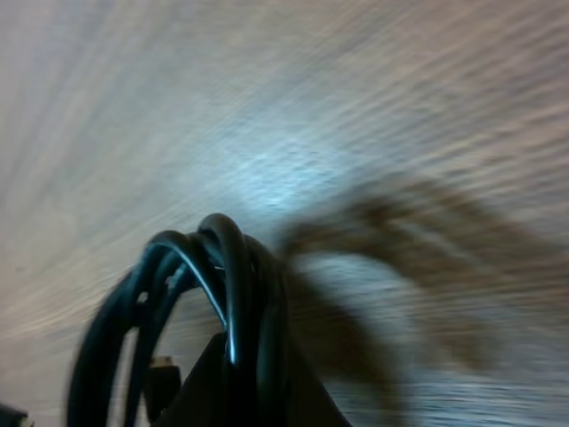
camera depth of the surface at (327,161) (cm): 12.7
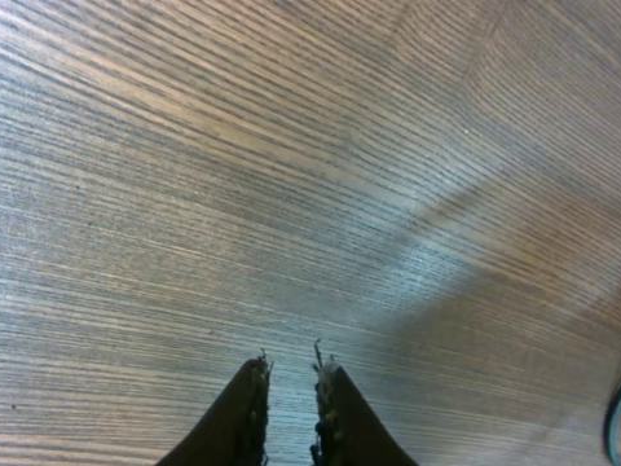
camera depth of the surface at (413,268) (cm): 18.7
